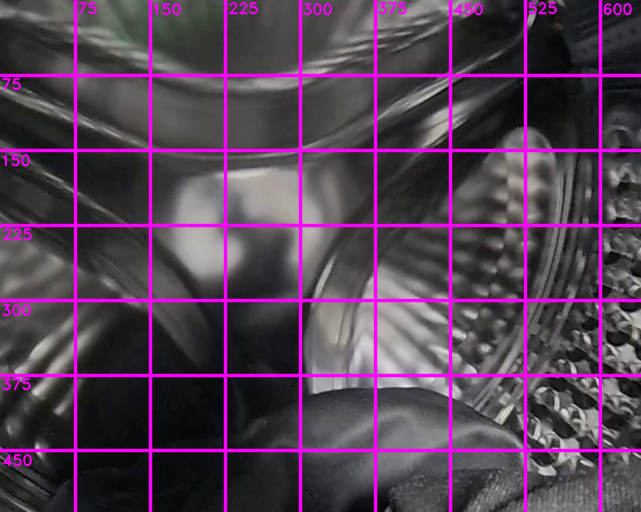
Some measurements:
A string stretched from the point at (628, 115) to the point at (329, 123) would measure 20.7 cm.
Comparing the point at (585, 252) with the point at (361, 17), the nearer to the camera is the point at (361, 17).
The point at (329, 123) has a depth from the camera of 21.6 cm.
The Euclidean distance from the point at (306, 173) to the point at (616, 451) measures 27.2 cm.
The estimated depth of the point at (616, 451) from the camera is 21.2 cm.
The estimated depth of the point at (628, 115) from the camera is 22.3 cm.
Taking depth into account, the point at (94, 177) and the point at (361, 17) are 16.8 cm apart.
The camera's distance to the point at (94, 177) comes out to 20.2 cm.
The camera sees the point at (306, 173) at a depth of 21.5 cm.
